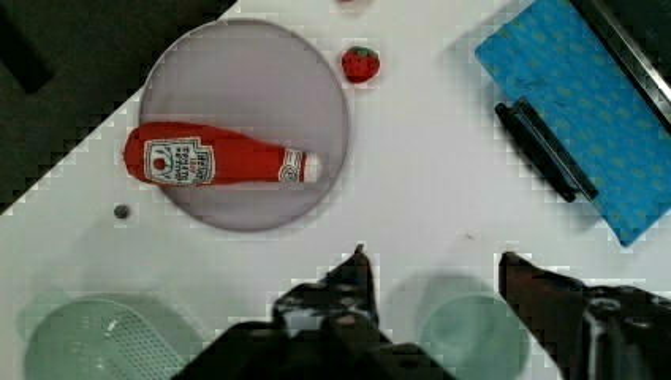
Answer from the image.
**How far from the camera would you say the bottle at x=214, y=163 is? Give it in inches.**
21.0 inches

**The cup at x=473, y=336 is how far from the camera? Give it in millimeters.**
568 millimeters

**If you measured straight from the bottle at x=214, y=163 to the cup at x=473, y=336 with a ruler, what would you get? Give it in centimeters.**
35.5 centimeters

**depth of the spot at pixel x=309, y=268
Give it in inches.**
22.6 inches

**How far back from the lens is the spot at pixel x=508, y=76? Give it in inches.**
21.7 inches

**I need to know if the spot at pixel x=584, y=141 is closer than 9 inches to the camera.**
no

